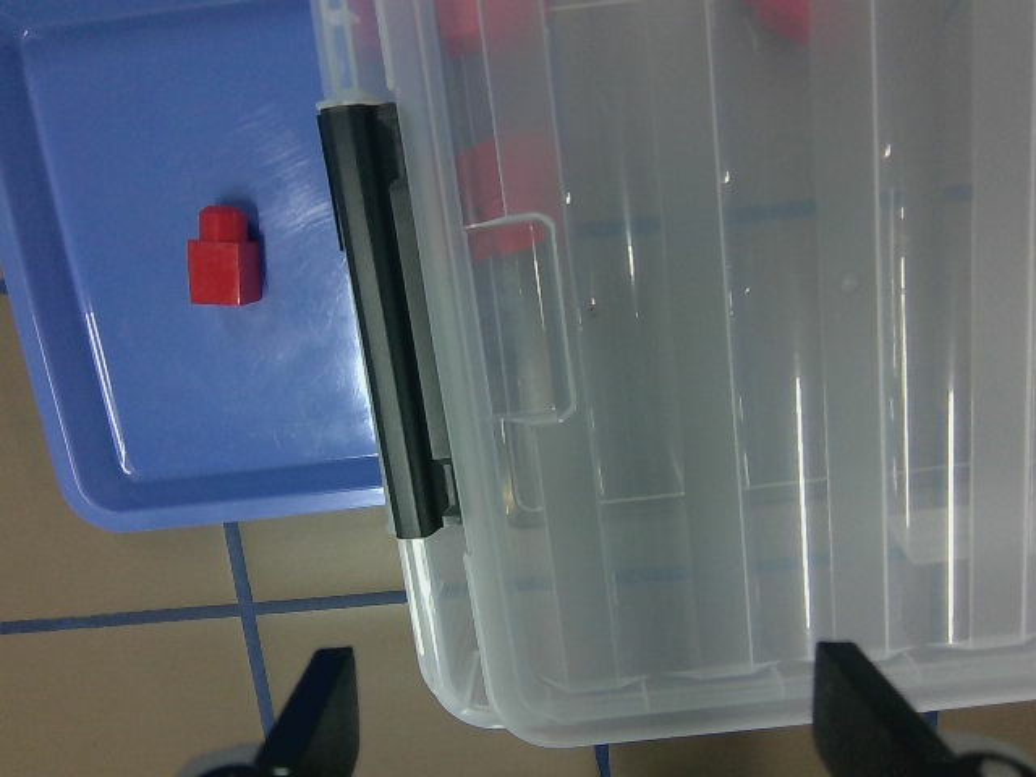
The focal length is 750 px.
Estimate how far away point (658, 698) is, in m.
0.346
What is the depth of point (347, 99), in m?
0.287
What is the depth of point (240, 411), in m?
0.494
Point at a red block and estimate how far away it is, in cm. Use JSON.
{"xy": [224, 267], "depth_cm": 44.3}
